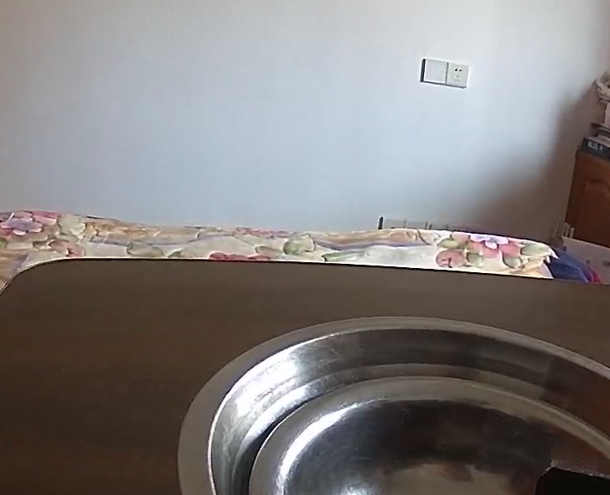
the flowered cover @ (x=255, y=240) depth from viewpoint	1.5 meters.
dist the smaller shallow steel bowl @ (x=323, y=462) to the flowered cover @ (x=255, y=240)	1.3 meters.
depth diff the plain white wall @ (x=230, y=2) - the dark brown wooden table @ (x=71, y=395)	1.7 meters.
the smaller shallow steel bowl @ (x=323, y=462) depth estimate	0.2 meters.
